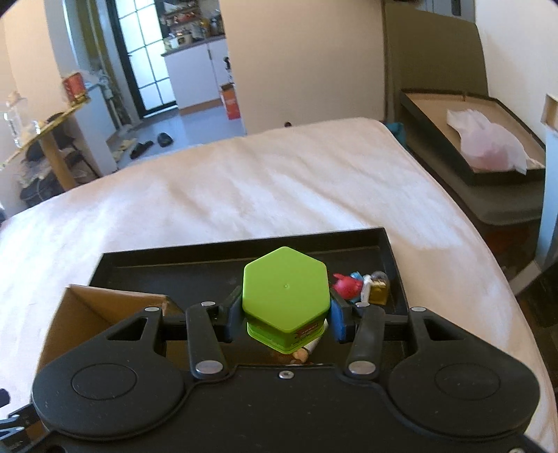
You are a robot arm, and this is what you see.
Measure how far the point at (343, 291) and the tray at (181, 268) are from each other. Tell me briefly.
Around 21.5 cm, point to point.
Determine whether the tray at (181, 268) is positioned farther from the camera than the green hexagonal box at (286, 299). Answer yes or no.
Yes.
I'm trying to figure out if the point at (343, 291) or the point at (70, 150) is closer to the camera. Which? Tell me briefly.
The point at (343, 291).
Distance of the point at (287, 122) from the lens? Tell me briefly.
Approximately 152.6 cm.
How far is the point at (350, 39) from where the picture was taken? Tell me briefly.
Estimated at 117.2 cm.
